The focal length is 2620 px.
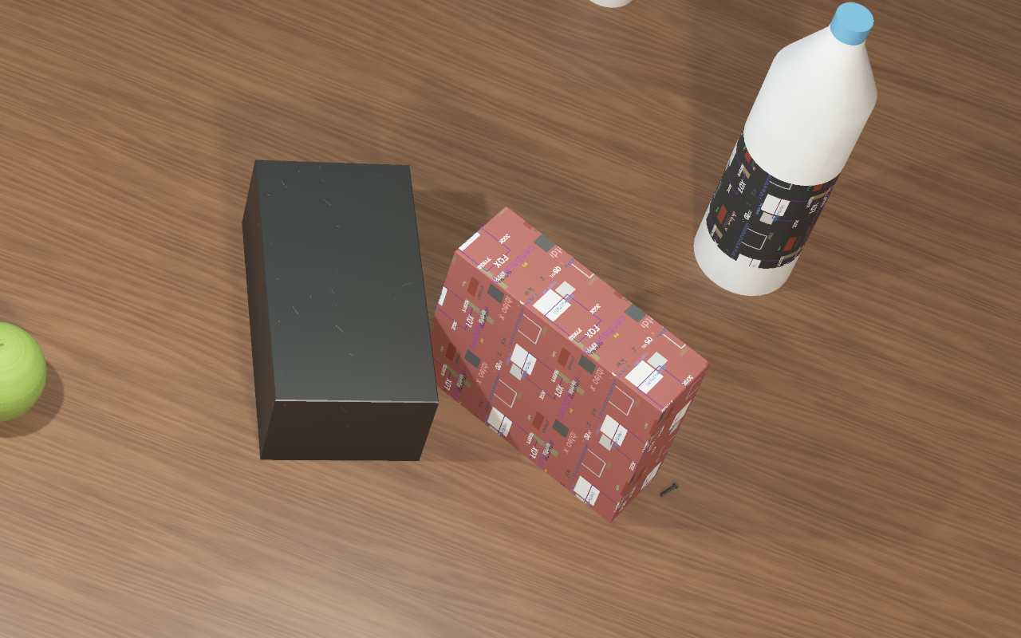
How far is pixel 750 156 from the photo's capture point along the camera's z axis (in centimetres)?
212.1

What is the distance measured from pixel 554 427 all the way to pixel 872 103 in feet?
1.178

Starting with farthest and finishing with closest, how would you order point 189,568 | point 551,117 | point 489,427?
point 551,117 → point 489,427 → point 189,568

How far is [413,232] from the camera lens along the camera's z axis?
2.092m

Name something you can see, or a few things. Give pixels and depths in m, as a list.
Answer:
- box [561,364]: 1.990 m

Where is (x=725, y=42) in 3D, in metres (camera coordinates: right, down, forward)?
(0.197, -0.254, 2.403)

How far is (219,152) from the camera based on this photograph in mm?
2207

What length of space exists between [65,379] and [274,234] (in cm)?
19.8

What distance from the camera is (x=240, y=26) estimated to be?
229.2 centimetres

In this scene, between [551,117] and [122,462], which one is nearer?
[122,462]

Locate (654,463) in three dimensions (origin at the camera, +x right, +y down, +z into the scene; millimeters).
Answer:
(114, 114, 2066)

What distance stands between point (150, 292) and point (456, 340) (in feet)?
0.840

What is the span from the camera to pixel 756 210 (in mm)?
2150

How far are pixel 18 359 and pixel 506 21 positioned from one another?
61.5cm

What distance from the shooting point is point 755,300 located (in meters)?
2.237

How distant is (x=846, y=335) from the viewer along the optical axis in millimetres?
2236

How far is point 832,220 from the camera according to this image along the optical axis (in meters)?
2.307

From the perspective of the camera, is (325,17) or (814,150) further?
(325,17)
